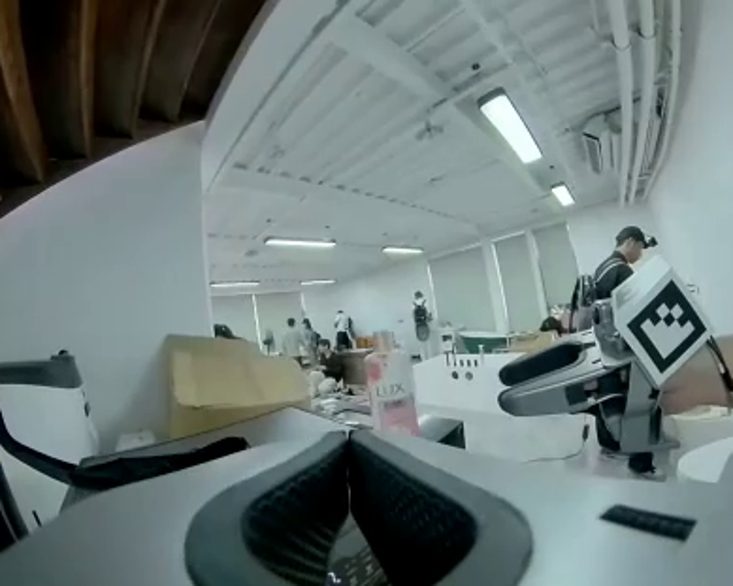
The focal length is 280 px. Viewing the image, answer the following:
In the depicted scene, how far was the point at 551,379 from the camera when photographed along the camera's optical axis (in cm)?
22.6

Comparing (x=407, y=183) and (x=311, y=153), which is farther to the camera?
(x=407, y=183)

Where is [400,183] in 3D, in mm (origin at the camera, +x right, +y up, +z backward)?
(417, 1303, -3280)

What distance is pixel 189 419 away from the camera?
81.1 centimetres

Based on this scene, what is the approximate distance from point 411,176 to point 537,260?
3023mm

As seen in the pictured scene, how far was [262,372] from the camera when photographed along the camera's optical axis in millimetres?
1108

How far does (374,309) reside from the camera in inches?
217.96

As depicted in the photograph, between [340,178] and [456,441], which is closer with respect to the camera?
[456,441]

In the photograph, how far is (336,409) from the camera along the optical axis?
1631mm

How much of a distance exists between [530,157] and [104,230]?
123.61 inches

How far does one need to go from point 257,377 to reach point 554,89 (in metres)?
2.846

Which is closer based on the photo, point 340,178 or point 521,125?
point 521,125

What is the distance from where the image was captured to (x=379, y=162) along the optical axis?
2.749 metres

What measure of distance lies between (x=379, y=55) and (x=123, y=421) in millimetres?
2309

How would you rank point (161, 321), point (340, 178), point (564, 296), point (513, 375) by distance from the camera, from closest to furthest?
1. point (513, 375)
2. point (161, 321)
3. point (340, 178)
4. point (564, 296)

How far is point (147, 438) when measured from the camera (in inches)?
38.47

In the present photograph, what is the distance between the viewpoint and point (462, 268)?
5109 mm

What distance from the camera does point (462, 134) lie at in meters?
2.380

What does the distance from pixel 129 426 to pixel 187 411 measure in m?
0.728

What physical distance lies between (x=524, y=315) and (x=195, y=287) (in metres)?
4.968

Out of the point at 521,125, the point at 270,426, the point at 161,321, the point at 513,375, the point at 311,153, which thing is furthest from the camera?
the point at 311,153

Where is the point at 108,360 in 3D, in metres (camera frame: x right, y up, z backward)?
(-1.281, -0.344, -1.070)

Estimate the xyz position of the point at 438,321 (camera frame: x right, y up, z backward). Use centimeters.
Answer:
(138.2, -54.1, -542.4)
